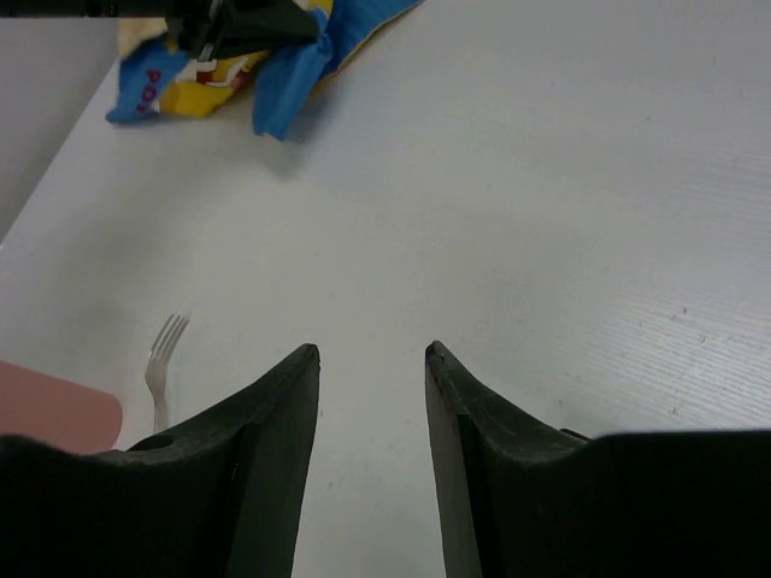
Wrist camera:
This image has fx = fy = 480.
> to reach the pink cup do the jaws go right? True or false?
False.
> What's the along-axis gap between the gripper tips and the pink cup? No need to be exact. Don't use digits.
Eighty-five millimetres.
